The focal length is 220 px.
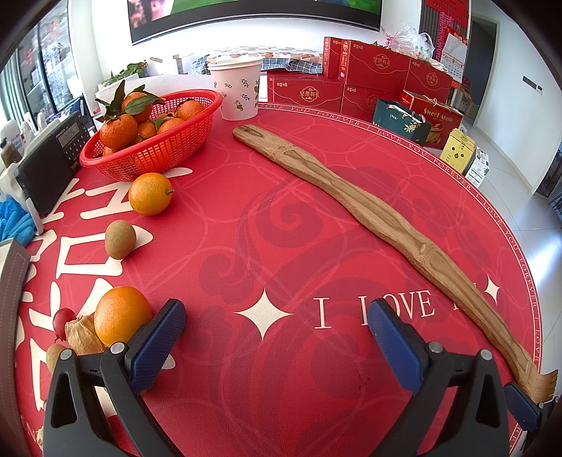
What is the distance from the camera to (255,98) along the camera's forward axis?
23.9cm

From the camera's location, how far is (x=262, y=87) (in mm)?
1077

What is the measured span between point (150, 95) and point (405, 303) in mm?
301

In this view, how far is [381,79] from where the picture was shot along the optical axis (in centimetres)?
86.1

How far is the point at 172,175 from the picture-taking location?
0.609 feet

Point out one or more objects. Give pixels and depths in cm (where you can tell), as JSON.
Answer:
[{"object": "brown kiwi", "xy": [120, 239], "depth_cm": 11.9}, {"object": "black radio", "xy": [49, 162]}, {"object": "small red fruit", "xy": [62, 319]}, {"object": "red mesh basket", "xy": [165, 148]}, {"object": "paper cup", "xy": [239, 88], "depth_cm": 21.3}, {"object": "red round tablecloth", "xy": [281, 246], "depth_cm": 13.8}]

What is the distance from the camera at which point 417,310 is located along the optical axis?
4.29 inches

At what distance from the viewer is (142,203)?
0.441 feet

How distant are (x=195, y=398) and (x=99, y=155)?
0.831 ft

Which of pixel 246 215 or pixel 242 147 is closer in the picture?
pixel 246 215

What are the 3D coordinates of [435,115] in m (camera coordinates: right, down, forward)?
(0.969, -0.754, 0.873)

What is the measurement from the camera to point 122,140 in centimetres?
15.6

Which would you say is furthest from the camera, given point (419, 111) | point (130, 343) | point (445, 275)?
point (419, 111)

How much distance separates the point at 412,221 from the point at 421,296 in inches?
2.59

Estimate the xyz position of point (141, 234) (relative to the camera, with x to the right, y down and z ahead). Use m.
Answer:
(-0.104, -0.004, 0.144)

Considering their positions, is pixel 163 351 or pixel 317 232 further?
pixel 317 232

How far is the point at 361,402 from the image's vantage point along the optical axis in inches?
3.20

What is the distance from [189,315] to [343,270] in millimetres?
95
